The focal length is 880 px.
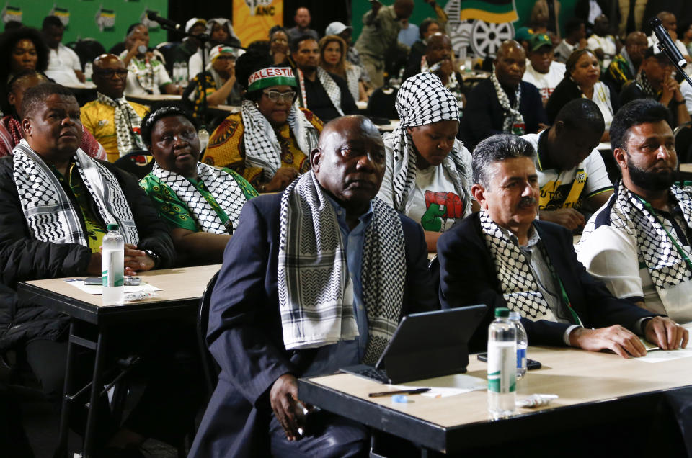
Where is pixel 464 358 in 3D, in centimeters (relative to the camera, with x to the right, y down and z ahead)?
(28, 31, 211)

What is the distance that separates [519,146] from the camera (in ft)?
9.01

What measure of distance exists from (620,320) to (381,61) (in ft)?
30.6

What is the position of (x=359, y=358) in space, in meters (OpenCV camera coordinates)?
(0.04, 0.36, 2.44)

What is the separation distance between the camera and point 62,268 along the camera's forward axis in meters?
3.39

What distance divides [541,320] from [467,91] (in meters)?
7.04

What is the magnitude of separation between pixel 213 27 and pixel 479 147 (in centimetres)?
840

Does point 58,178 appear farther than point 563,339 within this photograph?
Yes

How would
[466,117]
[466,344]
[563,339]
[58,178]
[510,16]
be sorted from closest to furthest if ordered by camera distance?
[466,344], [563,339], [58,178], [466,117], [510,16]

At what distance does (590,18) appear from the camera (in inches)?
575

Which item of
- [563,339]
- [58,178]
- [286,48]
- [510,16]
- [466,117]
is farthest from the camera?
[510,16]

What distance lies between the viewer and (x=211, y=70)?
8852 millimetres

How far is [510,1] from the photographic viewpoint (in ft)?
47.3

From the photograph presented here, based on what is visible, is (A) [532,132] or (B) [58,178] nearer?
(B) [58,178]

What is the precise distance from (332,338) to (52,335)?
4.79 ft

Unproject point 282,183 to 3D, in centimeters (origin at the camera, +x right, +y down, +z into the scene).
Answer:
(-38, -27, 527)

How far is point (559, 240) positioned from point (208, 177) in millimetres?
2006

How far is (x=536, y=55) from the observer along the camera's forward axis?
9.66 meters

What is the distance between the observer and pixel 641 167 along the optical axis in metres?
3.24

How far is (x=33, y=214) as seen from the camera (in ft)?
11.7

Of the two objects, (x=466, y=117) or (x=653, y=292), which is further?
(x=466, y=117)

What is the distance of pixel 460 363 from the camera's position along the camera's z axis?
2.11 metres

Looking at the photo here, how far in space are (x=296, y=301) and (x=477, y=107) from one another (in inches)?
194
